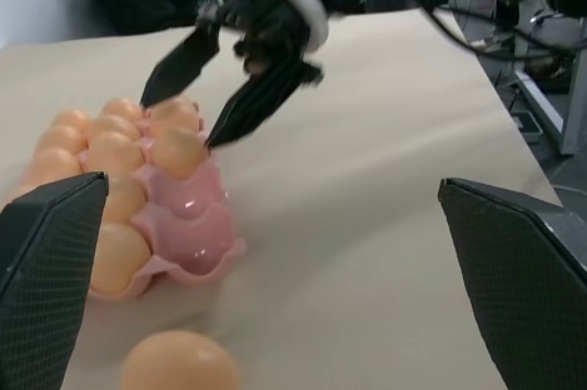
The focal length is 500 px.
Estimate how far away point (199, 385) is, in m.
0.199
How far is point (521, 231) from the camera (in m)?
0.075
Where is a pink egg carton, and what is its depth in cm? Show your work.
Position in the image: (184, 220)
Opposite edges: (132, 220), (242, 255)
Apparent span = √((242 - 132)² + (255 - 220)²) = 115 px
Actual span ≈ 6.9 cm
Distance = focal length × actual span / apparent span = 500 × 6.9 / 115 = 30.0 cm
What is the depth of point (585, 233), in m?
0.070
